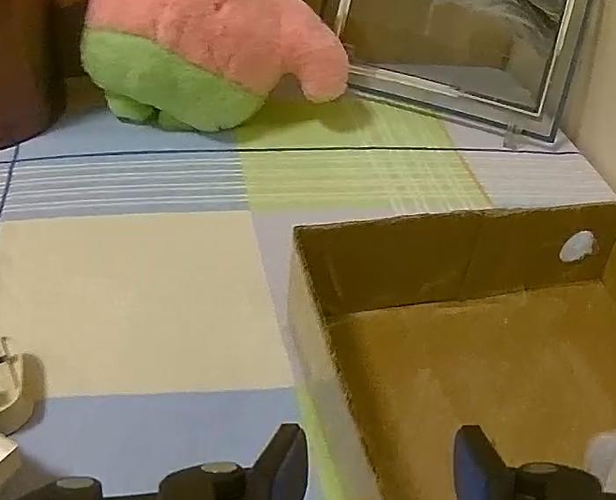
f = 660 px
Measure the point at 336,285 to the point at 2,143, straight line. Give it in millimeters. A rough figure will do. 302 millimeters.
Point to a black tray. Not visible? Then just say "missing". missing
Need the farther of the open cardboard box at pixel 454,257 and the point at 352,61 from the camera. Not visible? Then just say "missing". The point at 352,61.
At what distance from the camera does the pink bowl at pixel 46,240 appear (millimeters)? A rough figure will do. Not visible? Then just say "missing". missing
